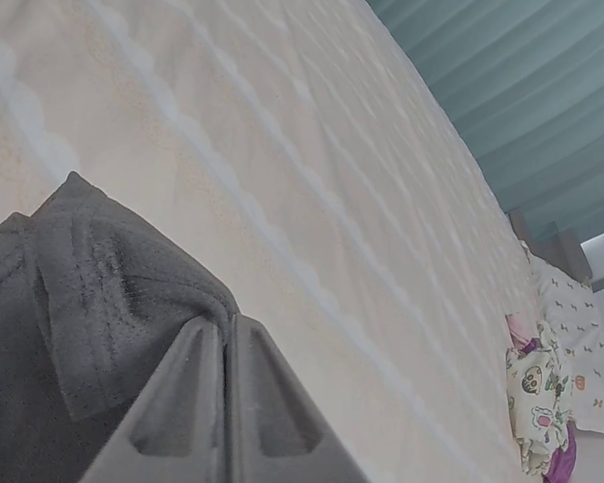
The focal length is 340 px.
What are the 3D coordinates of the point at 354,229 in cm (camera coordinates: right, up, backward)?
(4.4, 0.9, -29.9)

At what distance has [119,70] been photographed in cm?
15.3

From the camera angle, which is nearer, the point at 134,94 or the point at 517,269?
the point at 134,94

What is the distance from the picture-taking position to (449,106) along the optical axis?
1424 millimetres

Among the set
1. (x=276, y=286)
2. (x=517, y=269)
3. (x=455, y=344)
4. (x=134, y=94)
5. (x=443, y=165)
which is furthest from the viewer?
(x=517, y=269)

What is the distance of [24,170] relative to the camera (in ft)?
0.349

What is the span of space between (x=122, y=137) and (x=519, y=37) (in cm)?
159.2

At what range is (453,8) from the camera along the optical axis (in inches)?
45.22

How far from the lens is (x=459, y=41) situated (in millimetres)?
1229

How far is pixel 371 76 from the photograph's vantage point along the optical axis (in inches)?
21.42

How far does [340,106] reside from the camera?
372 millimetres

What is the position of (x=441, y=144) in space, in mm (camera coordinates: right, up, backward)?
(339, 212, -792)

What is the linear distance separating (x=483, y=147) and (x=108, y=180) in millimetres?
1702

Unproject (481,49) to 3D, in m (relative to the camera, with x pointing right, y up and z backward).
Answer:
(0.782, 0.728, -1.228)

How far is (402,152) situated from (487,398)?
1.200 ft

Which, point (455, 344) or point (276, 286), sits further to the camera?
point (455, 344)

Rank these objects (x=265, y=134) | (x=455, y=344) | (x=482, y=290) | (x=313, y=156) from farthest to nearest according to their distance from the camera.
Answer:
1. (x=482, y=290)
2. (x=455, y=344)
3. (x=313, y=156)
4. (x=265, y=134)

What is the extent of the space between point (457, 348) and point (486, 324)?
0.180 metres

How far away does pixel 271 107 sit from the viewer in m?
0.259

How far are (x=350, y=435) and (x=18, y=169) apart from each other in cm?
23.8

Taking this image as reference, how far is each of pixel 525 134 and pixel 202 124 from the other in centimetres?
167.7

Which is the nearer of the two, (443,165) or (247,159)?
(247,159)

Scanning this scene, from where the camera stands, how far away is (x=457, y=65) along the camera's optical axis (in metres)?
1.299
